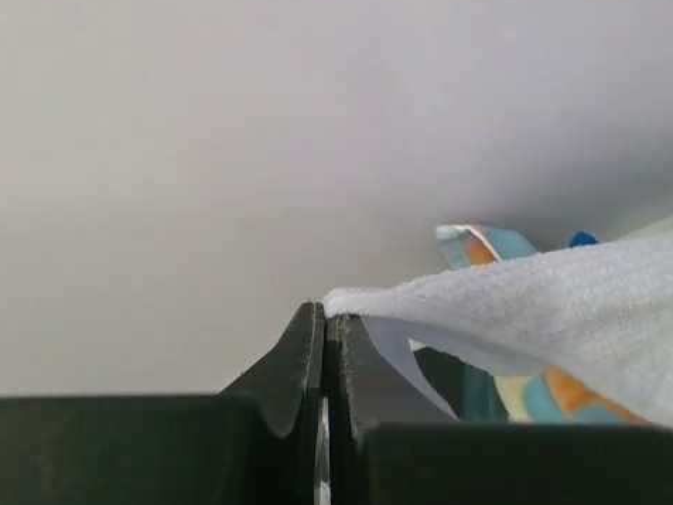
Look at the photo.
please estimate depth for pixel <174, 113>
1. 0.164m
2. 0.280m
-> 2. 0.280m
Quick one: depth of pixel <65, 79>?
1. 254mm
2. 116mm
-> 1. 254mm
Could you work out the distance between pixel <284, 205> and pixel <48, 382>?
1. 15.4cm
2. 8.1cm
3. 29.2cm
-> 3. 29.2cm
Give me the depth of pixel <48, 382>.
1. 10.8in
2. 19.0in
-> 2. 19.0in
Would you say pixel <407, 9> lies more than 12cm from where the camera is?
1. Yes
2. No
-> 1. Yes
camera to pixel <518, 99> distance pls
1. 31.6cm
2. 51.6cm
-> 1. 31.6cm
